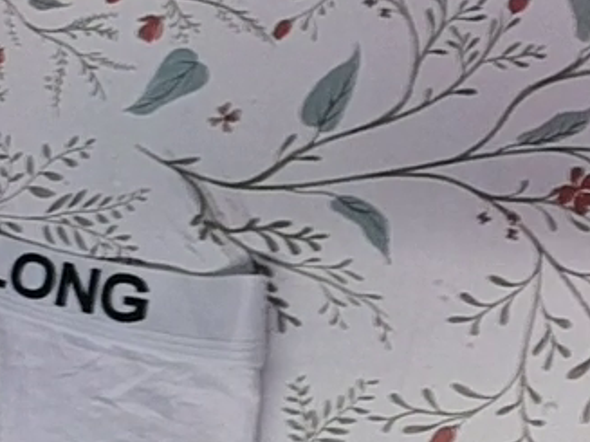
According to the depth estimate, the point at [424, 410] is 0.195 metres from the camera.
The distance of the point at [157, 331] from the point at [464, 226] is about 0.114 metres.
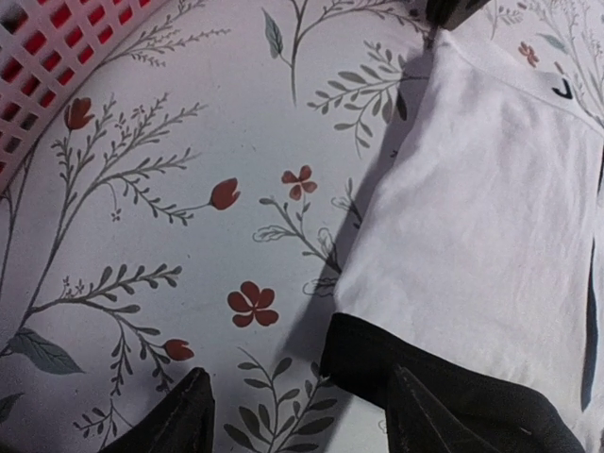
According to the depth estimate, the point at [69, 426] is 0.090 metres from the camera.
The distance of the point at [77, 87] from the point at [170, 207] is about 0.073 metres.
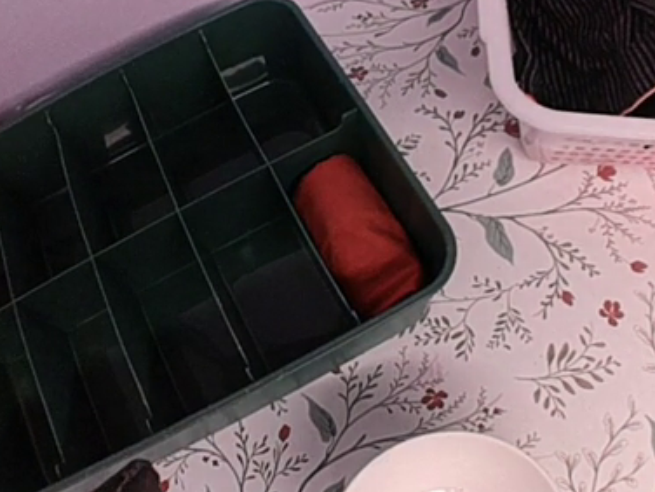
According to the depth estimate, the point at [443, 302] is 0.369 metres from the camera.
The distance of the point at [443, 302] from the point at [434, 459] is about 0.112 metres.
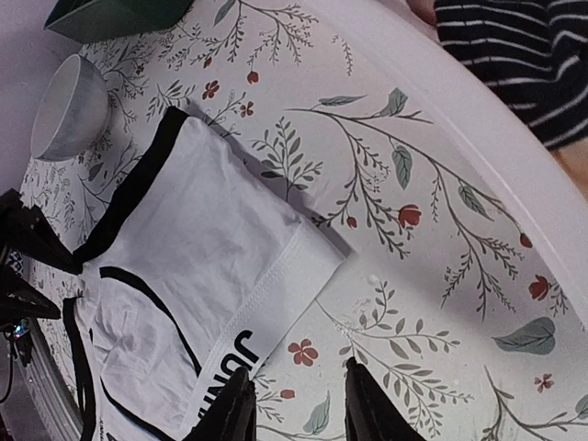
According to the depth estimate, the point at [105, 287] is 0.243 metres from the camera.
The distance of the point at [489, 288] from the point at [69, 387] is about 0.435 metres.
